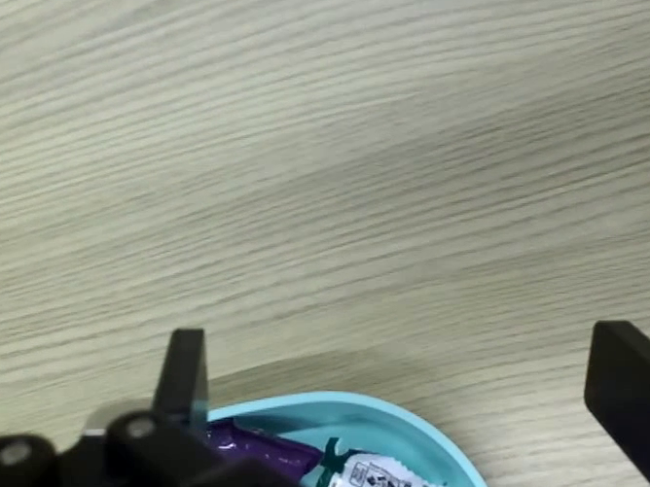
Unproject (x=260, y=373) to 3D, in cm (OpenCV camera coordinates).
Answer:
(-2.8, 5.5, 29.6)

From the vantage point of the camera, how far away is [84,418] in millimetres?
306

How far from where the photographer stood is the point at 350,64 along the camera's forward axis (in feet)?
0.98

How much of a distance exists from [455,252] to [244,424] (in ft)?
0.35

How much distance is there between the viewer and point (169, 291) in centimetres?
30.4

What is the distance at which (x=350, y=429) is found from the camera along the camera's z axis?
0.937 feet

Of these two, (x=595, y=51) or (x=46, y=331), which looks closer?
(x=595, y=51)

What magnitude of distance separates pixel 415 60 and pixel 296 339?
4.88 inches

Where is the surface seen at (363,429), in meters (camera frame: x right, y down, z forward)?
(0.015, 0.075, 0.284)

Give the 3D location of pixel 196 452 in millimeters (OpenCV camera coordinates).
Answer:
(-19, 31, 101)

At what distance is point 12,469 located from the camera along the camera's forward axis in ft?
0.32

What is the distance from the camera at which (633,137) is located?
28.2cm

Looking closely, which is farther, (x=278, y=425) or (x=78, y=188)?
(x=78, y=188)

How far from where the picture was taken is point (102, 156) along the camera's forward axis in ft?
1.02

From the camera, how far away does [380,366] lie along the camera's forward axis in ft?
0.95

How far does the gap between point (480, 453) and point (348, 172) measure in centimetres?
12.4

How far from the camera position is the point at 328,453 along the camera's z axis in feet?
0.87

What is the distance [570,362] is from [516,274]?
39 millimetres

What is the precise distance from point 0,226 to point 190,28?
0.410 feet

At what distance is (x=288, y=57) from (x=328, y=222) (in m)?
0.07
